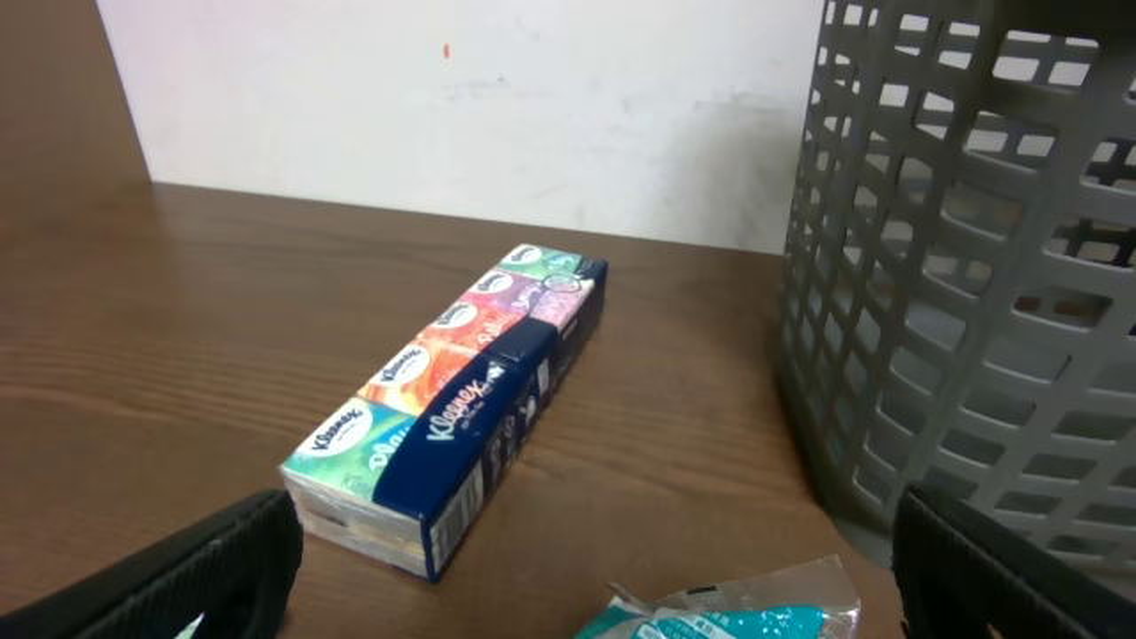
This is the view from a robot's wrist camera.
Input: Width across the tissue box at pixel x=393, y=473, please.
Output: Roughly 3.4 in
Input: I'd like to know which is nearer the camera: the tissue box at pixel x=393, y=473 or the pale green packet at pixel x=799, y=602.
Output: The pale green packet
